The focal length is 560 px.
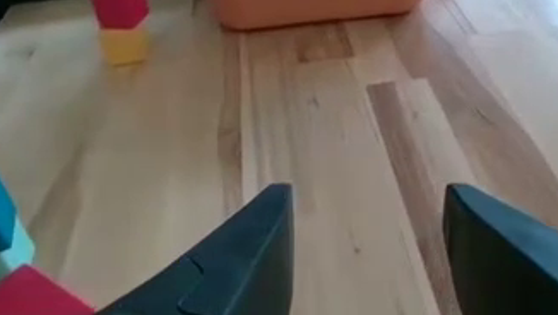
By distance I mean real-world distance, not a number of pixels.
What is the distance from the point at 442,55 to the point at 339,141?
0.396 ft

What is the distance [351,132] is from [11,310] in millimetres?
206

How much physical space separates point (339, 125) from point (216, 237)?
11.10 inches

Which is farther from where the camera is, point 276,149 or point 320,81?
point 320,81

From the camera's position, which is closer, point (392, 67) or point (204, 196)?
point (204, 196)

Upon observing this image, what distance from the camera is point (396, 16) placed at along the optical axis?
45.6cm

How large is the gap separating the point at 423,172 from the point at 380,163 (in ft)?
0.084

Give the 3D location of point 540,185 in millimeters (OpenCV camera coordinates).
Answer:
(145, 16, 299)

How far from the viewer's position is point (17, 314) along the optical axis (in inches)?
10.45

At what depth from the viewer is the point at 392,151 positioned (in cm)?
33.5

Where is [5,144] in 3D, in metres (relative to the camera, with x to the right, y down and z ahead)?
(-0.182, -0.009, 0.389)

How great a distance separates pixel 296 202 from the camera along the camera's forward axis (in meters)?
0.314

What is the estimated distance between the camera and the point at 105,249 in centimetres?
30.9

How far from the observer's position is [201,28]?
481 millimetres

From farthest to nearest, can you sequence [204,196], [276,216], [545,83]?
[545,83]
[204,196]
[276,216]

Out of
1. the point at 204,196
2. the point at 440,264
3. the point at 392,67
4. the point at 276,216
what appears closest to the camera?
the point at 276,216

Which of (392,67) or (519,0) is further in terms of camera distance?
(519,0)

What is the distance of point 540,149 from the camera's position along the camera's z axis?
0.319m

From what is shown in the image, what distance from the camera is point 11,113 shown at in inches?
16.45

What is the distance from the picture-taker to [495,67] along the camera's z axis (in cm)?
38.5

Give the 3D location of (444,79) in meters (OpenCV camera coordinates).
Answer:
(0.117, -0.055, 0.382)

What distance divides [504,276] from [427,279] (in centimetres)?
19.6

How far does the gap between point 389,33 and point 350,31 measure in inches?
1.26
